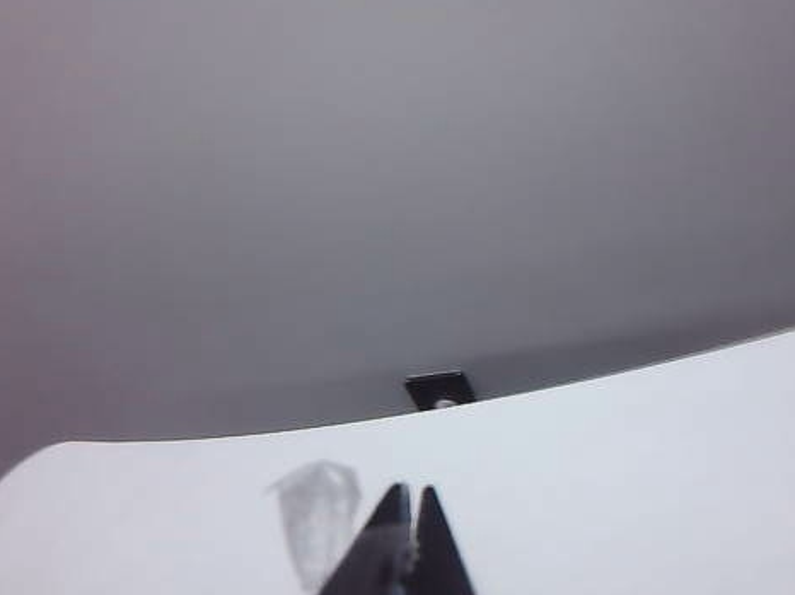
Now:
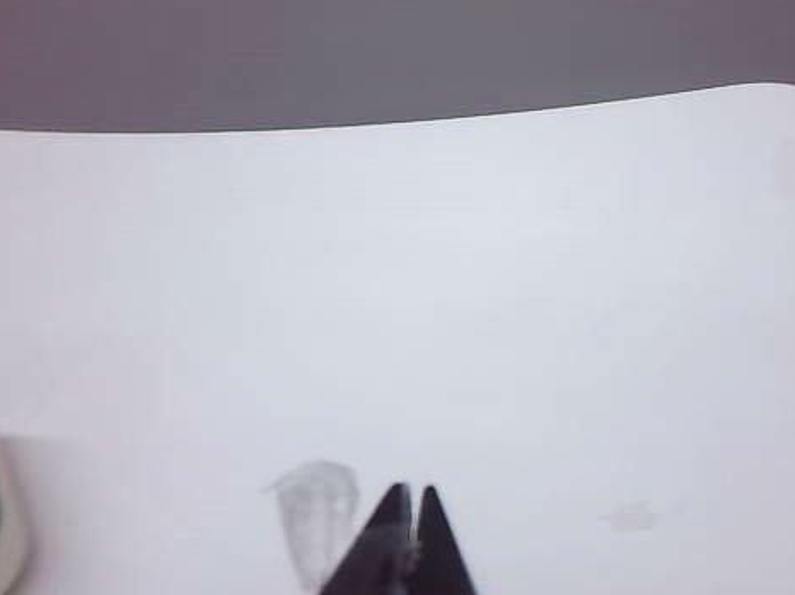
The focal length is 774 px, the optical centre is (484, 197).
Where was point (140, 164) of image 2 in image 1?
[269, 463]
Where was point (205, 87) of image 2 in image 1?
[313, 344]
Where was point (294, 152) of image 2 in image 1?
[401, 439]
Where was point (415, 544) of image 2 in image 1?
on the gripper
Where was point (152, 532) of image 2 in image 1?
out of view
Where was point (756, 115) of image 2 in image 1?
out of view
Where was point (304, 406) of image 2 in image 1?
out of view
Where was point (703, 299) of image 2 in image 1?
out of view
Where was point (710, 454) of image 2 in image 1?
out of view
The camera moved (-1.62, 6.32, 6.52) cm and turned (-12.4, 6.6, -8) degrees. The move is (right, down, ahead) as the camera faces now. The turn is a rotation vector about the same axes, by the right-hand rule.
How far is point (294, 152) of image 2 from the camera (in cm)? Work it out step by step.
Match in image 1: (401, 439)
Lens distortion: small
Corrected for the turn = (401, 439) rotated by (12.4, -6.6, 8) degrees = (294, 248)
Shift in y = 248 - 152 = 96 px
Pixels from centre = 248 - 197 = 51 px
Depth = (focal length * move down - pixels from centre * move ahead) / shift = (774 * 6.32 - 51 * 6.52) / 96 = (4891.68 - 332.52) / 96 = 4559.16 / 96 = 47.5 cm
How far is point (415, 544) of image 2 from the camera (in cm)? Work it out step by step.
Match in image 1: it moves with the camera, so can't triangulate
Estimated depth ~ 8.6 cm
